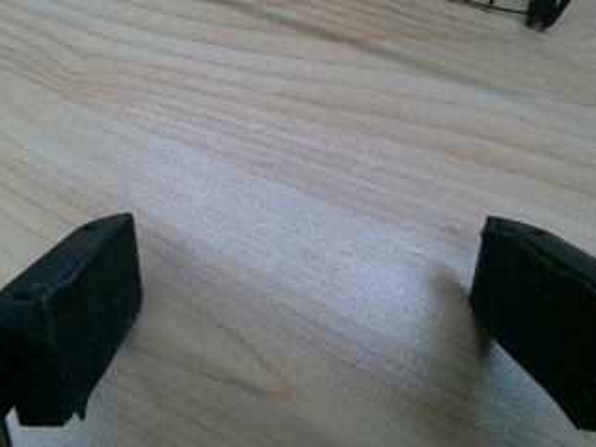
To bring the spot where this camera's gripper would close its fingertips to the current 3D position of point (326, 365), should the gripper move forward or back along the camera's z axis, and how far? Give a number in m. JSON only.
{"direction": "back", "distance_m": 0.017}

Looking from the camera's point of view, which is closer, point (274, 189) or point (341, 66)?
point (274, 189)

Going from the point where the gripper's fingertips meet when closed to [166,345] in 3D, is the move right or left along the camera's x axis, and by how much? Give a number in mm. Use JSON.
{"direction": "left", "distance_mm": 33}

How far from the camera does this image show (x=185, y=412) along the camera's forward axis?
89mm

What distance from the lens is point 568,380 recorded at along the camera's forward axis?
0.067m

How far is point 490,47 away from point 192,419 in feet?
0.495

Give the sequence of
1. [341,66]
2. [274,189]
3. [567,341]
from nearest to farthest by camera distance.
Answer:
[567,341] < [274,189] < [341,66]

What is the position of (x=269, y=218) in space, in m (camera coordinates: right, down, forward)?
(-0.008, -0.001, 0.111)

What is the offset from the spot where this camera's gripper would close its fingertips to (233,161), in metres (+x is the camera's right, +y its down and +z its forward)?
(-0.021, -0.025, 0.006)

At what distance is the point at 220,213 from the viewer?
11.1 centimetres

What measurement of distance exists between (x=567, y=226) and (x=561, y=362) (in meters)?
0.061

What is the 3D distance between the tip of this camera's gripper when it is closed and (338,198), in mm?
17

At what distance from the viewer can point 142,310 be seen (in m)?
0.099

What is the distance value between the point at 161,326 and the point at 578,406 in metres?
0.083

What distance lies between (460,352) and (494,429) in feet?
0.055

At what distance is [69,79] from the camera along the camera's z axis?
0.130m

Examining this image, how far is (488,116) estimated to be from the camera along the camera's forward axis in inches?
5.20

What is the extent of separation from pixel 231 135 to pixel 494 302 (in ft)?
0.274

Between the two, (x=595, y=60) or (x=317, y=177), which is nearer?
(x=317, y=177)

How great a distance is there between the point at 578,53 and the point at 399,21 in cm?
6.3

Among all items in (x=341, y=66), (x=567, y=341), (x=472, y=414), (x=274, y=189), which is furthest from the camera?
(x=341, y=66)

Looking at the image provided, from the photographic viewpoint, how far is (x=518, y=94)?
0.450 feet

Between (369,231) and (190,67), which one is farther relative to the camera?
(190,67)

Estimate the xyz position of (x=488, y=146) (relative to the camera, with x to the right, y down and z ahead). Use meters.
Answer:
(0.058, -0.024, 0.127)

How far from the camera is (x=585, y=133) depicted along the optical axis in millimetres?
131

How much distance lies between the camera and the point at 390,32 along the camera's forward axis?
147mm

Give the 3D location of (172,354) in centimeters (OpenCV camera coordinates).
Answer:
(-3.0, 3.1, 9.4)
